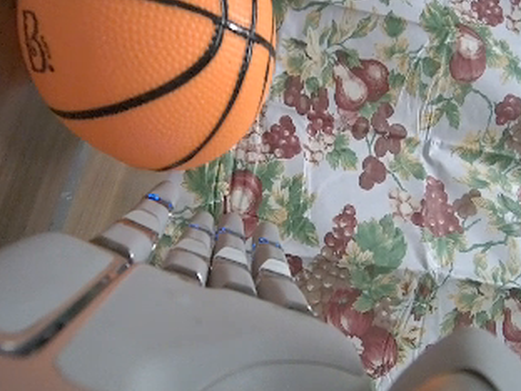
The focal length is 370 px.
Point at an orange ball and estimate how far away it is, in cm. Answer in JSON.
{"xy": [144, 9], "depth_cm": 12.8}
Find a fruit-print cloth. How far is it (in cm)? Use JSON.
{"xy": [471, 161], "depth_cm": 59.1}
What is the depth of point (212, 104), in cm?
15.2
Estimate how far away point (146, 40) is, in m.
0.131
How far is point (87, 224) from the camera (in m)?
0.287
